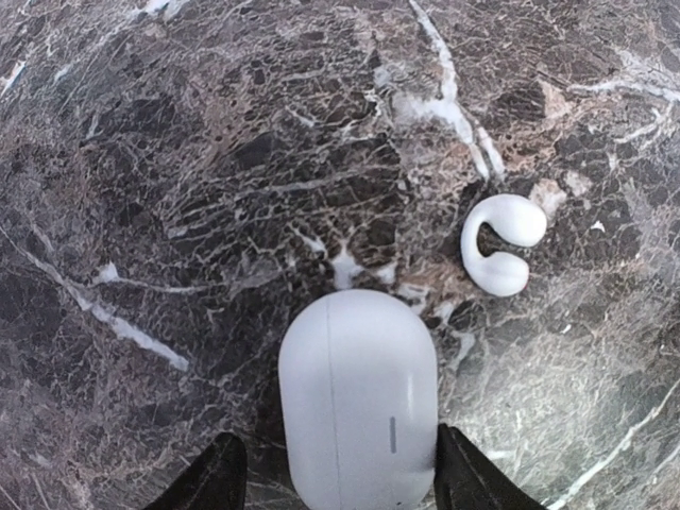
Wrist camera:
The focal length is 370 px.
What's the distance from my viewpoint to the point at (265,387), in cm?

10.3

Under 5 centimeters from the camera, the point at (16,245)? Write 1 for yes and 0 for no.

0

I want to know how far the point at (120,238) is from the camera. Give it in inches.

4.2

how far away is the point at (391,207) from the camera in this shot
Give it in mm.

102

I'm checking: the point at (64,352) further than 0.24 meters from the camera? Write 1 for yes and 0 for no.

0

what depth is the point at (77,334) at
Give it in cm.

10.8

